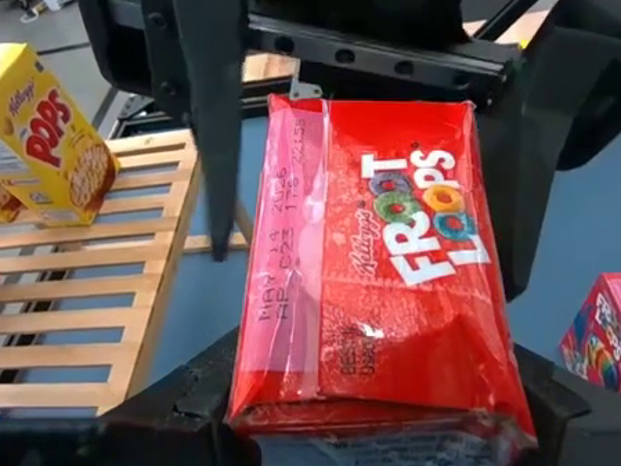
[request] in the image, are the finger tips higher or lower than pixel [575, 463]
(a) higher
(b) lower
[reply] (a) higher
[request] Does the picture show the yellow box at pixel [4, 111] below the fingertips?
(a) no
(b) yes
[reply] (a) no
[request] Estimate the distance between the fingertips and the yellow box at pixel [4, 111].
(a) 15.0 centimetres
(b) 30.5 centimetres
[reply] (b) 30.5 centimetres
